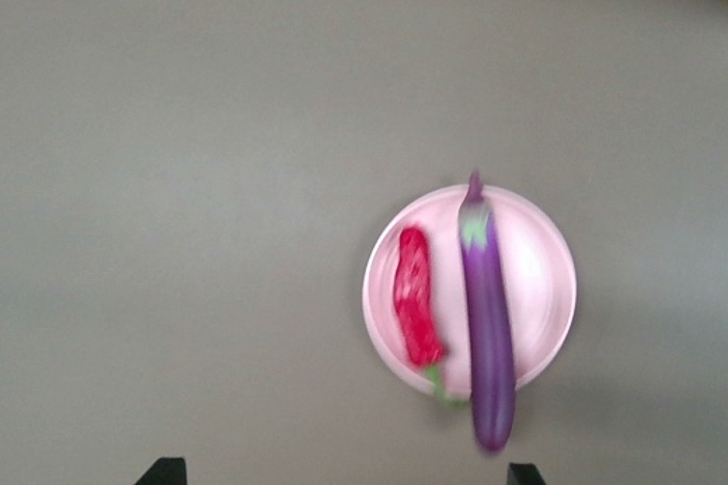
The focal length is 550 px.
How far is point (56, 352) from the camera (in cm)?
58.0
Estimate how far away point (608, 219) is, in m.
0.53
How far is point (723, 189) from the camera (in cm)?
51.6
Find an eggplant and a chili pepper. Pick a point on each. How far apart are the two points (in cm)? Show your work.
Eggplant: at (494, 381), depth ≈ 48.0 cm
Chili pepper: at (425, 349), depth ≈ 51.6 cm
Gap in the image plane ≈ 6.3 cm
Depth gap = 51.6 - 48.0 = 3.6 cm
Straight-line distance = sqrt(gap in the image plane^2 + depth gap^2) = sqrt(6.3^2 + 3.6^2) = 7.3 cm
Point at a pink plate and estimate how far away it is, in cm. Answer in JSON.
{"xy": [537, 262], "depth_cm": 52.5}
